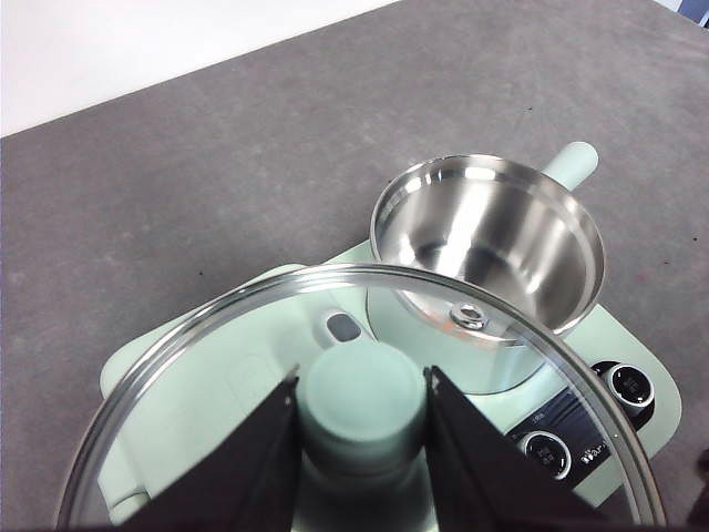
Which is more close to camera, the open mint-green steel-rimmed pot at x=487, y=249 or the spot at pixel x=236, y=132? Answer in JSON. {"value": "open mint-green steel-rimmed pot at x=487, y=249"}
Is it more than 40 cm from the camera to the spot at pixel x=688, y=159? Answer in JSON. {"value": true}
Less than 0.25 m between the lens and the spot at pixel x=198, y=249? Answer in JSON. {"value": false}
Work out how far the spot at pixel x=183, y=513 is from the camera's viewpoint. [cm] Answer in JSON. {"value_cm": 7.0}
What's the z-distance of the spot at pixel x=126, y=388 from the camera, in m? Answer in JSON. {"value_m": 0.152}
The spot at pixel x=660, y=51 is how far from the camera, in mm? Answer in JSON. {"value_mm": 724}
